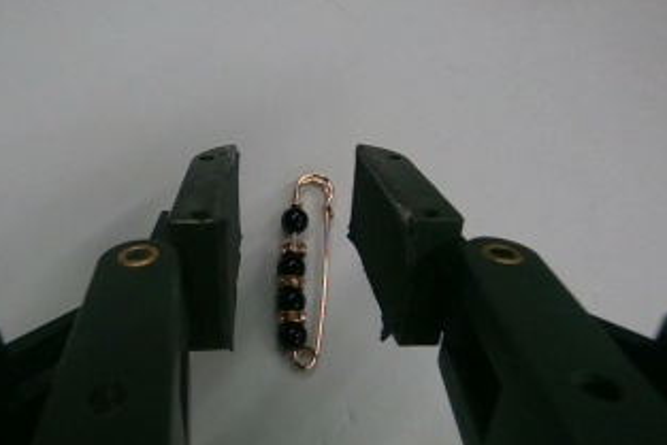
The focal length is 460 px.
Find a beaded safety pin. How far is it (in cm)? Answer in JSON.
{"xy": [293, 252], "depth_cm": 12.4}
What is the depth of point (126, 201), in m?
0.128
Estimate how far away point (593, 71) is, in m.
0.176
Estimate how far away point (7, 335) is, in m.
0.111
